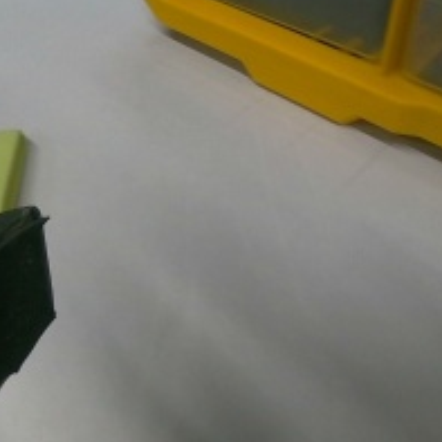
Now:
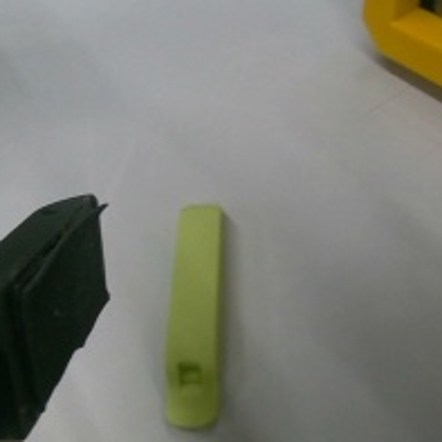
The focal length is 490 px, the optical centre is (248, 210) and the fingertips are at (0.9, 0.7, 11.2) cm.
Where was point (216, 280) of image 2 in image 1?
[7, 184]
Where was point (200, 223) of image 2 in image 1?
[0, 140]
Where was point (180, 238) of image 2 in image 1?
out of view
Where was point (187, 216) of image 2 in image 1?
out of view
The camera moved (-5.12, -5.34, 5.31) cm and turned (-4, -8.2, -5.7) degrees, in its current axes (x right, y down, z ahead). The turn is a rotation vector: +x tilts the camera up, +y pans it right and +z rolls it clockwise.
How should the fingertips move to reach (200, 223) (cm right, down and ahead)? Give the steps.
Match in image 1: (0, 140)
Lens distortion: small
Corrected for the turn = (0, 140) rotated by (4, 8.2, 5.7) degrees = (89, 90)
Parallax in y = 90 - 223 = -133 px
Pixels from centre = 90 - 210 = -120 px
Depth = (focal length × move down - pixels from centre × move ahead) / parallax = (490 × (-5.34) - (-120) × 5.31) / (-133) = (-2616.6 - (-637.2)) / (-133) = -1979.4 / (-133) = 14.9 cm
Right of the camera = (x - centre x) × depth / focal length = (200 - 248) × 14.9 / 490 = -1.5 cm
Down from the camera = (y - centre y) × depth / focal length = (223 - 210) × 14.9 / 490 = 0.4 cm
Offset = (right, down, depth) - fingertips = (-1.5, 0.4, 14.9) - (0.9, 0.7, 11.2) = (-2.4, -0.3, 3.7) cm
If I closed now, would that point be between the fingertips? no
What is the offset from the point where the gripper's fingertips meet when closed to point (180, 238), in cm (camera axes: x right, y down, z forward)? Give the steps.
Match in image 1: out of view, so can't triangulate
Depth by eye ≈ 14.5 cm
Right of the camera = (x - centre x) × depth / focal length = (180 - 248) × 14.5 / 490 = -2.0 cm
Down from the camera = (y - centre y) × depth / focal length = (238 - 210) × 14.5 / 490 = 0.8 cm
Offset = (right, down, depth) - fingertips = (-2.0, 0.8, 14.5) - (0.9, 0.7, 11.2) = (-2.9, 0.1, 3.3) cm
If I closed now, would that point be between the fingertips? no
